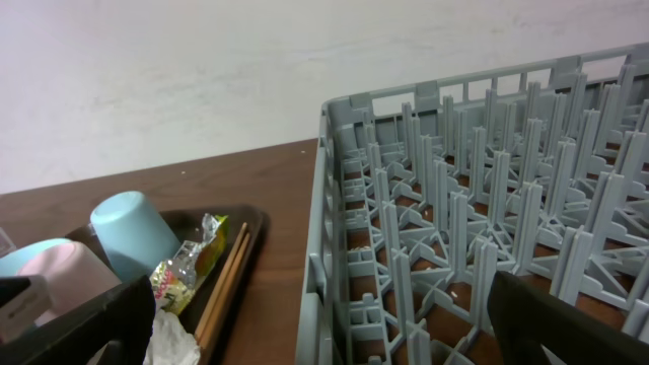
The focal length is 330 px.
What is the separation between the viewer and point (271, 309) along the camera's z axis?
11.68 inches

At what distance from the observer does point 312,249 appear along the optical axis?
0.206 m

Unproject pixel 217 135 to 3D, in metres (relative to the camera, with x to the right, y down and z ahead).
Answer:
(-0.195, -0.086, 0.617)

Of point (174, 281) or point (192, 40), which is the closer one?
point (174, 281)

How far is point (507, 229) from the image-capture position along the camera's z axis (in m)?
0.313

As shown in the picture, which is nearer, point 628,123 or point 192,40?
point 628,123

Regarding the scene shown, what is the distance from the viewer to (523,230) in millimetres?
259

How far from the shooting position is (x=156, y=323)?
0.918ft

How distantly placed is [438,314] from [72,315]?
0.794ft

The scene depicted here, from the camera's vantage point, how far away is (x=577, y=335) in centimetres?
6.2

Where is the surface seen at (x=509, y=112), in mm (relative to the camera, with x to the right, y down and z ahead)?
(223, -82, 388)

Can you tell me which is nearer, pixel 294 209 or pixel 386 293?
pixel 386 293

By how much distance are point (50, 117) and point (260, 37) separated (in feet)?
1.414

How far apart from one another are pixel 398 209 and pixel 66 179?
2.267 feet

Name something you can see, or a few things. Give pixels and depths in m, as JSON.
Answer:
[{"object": "grey dishwasher rack", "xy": [457, 203], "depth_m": 0.244}, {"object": "crumpled napkin", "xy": [173, 340], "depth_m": 0.264}]

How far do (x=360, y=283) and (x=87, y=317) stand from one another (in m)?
0.250

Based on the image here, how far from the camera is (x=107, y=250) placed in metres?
0.345

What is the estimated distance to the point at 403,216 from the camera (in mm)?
352
